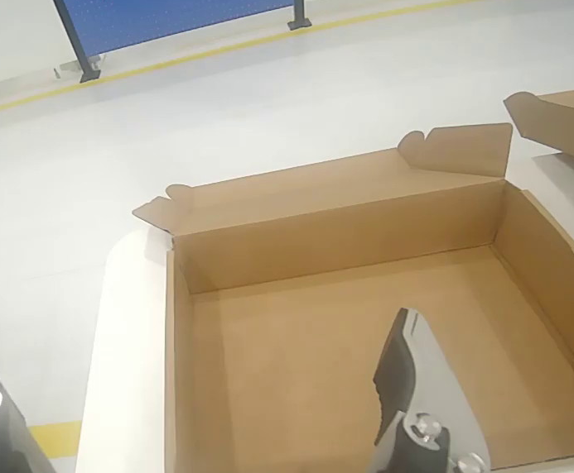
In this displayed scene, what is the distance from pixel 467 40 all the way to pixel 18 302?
265.1 cm

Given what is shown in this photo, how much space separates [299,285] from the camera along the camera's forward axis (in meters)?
0.403

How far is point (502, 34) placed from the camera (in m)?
2.518

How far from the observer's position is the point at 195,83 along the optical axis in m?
2.479

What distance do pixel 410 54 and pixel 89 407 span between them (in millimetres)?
2556

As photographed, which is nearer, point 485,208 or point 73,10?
point 485,208

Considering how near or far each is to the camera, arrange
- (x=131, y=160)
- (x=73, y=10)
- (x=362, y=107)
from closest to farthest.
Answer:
(x=131, y=160) < (x=362, y=107) < (x=73, y=10)

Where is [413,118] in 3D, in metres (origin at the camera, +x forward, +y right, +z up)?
(1.967, 0.546, 0.512)

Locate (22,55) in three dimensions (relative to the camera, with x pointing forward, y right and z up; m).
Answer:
(2.604, -1.823, 1.294)

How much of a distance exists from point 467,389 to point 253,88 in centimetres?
226.1

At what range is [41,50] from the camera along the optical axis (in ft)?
8.591

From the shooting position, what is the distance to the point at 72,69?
9.285ft

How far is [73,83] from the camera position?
2.755 m

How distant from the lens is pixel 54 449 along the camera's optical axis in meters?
0.947

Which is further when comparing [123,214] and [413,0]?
[413,0]

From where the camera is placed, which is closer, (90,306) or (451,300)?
(451,300)

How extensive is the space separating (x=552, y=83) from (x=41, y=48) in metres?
2.975

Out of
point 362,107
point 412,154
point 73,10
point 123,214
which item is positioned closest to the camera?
point 412,154

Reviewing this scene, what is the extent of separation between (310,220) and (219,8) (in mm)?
2837

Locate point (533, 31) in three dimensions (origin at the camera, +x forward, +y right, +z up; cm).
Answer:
(251.8, 132.3, 110.4)

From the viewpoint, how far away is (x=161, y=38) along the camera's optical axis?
9.403 feet

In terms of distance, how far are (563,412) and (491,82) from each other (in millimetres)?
2149

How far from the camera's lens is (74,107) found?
2458 mm
